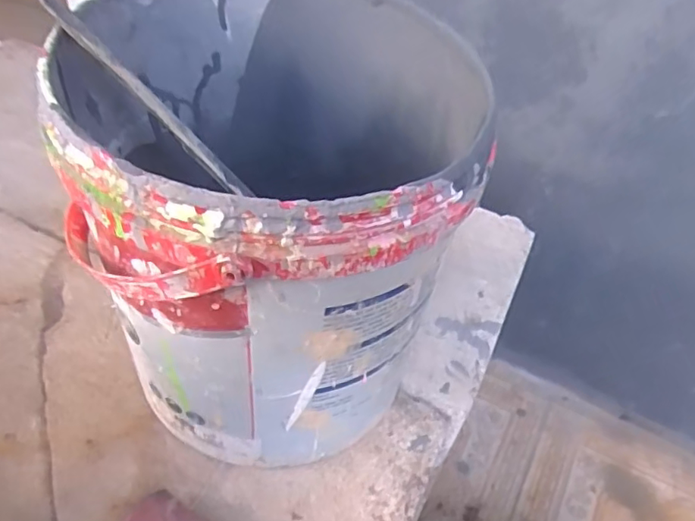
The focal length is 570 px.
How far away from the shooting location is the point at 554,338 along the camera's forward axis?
0.778 m

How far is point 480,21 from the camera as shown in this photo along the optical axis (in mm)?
584

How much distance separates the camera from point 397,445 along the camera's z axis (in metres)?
0.329

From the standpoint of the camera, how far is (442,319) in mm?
402

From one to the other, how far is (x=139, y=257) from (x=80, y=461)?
0.555ft

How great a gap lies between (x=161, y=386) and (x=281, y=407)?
0.215 feet

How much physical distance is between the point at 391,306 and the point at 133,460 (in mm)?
184

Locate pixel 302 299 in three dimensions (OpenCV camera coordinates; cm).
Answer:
(-1.7, 1.5, 20.5)

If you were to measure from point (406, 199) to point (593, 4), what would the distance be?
43.9cm

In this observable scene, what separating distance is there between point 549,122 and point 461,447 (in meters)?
0.429

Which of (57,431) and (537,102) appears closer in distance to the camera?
(57,431)

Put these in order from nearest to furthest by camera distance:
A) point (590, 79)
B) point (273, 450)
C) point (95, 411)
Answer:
point (273, 450) → point (95, 411) → point (590, 79)

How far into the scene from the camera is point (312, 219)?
0.176m

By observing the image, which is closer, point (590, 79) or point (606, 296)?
point (590, 79)

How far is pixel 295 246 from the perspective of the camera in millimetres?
182

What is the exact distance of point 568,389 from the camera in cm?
83.1

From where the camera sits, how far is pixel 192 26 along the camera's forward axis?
303 mm

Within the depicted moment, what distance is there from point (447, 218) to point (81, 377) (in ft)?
0.851

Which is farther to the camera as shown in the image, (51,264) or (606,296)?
(606,296)

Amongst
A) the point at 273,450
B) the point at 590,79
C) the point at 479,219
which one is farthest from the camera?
the point at 590,79

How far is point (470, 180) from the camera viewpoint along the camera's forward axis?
0.206 meters

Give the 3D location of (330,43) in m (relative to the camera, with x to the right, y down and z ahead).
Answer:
(-0.009, -0.113, 0.313)

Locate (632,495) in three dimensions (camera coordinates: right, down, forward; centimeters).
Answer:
(37.7, 31.2, 72.8)
